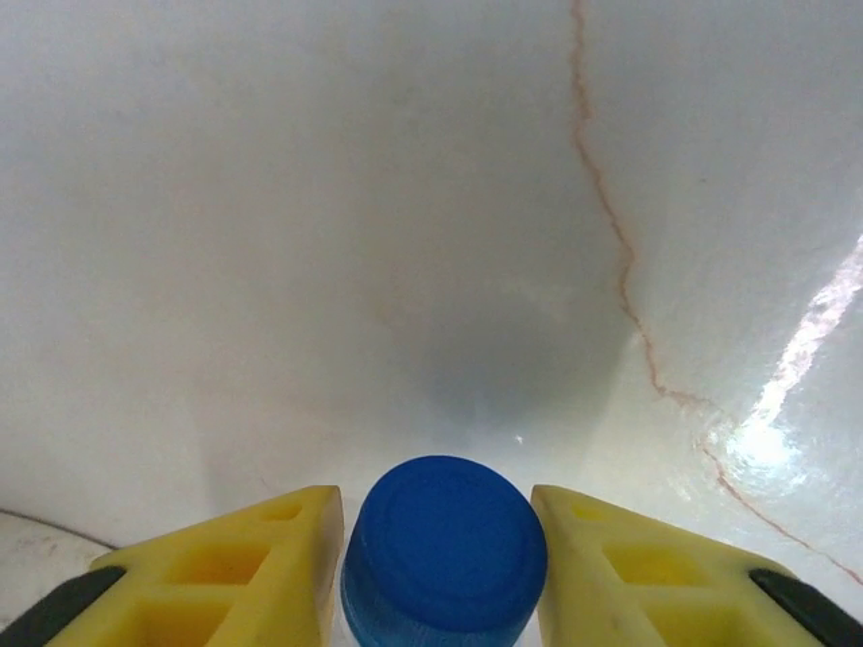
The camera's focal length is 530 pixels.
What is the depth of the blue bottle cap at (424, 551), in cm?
7.7
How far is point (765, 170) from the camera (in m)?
0.064
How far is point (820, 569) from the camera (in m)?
0.103
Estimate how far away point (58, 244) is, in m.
0.099
